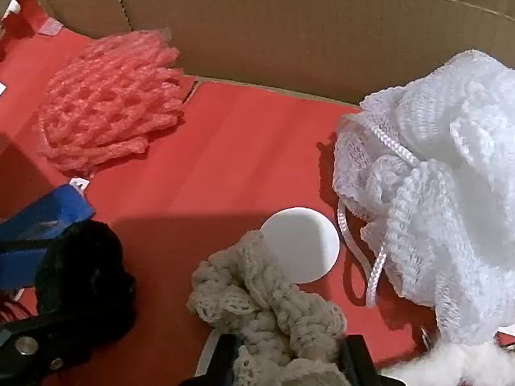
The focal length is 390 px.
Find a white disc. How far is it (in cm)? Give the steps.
Location: (301, 252)
Edges: (282, 210), (327, 274)
Apparent size = √((327 - 282)² + (274 - 210)²) = 78 px
True size ≈ 3.2 cm
Distance = focal length · true size / apparent size = 390 · 3.2 / 78 = 16.0 cm
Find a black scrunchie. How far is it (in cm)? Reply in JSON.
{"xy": [88, 275], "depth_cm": 12.7}
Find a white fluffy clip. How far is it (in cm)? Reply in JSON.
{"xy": [482, 376], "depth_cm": 11.1}
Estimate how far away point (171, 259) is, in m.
0.153
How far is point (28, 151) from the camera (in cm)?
17.7
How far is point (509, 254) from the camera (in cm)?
9.1
